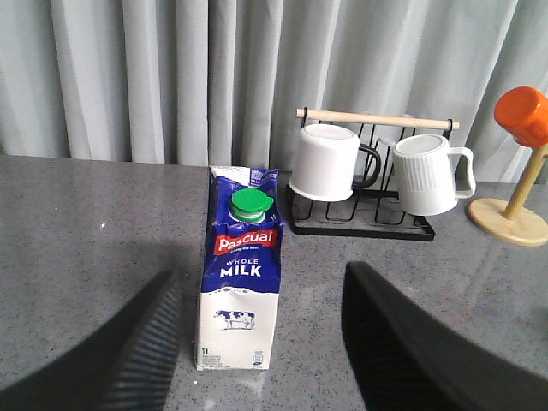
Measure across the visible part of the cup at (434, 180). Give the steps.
Actual size: about 11.4 cm
Opposite edges: (430, 134), (438, 213)
Size in pixels = sqrt((438 - 430)^2 + (213 - 134)^2) = 79 px
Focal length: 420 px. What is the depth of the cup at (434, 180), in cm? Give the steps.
Distance from the camera = focal length * actual size / size in pixels = 420 * 11.4 / 79 = 60.6 cm
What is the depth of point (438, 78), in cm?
75.0
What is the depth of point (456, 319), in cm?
52.8
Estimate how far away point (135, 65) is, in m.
0.70
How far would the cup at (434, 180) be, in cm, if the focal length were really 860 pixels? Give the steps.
Distance from the camera = focal length * actual size / size in pixels = 860 * 11.4 / 79 = 124.1 cm
